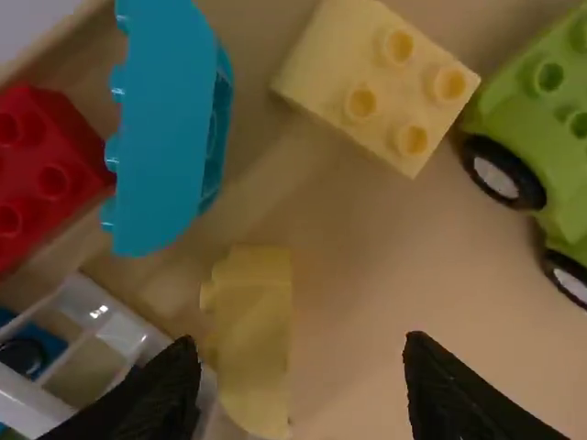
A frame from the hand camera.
Q: Would you say the surface at <78, 241> or the yellow block located at <252, 344> is farther from the camera? Tell me briefly.
A: the surface at <78, 241>
Q: How far is the yellow block located at <252, 344> located from the surface at <381, 35>? Tell me briefly.
A: ~8.8 centimeters
Q: Using depth, how far is the surface at <387, 246> from the surface at <242, 240>? Tell me briefly.
A: Approximately 5.0 centimeters.
Q: What depth does the camera see the surface at <498, 106> at? Tell me briefly.
A: I'd say 9.7 centimeters.
Q: How long would a straight line from the surface at <288, 17> to the surface at <371, 35> be? Tell me briefly.
A: About 3.0 centimeters, straight-line.
Q: the depth at the surface at <381, 35>? Tell me briefly.
A: It's about 9.1 centimeters away.
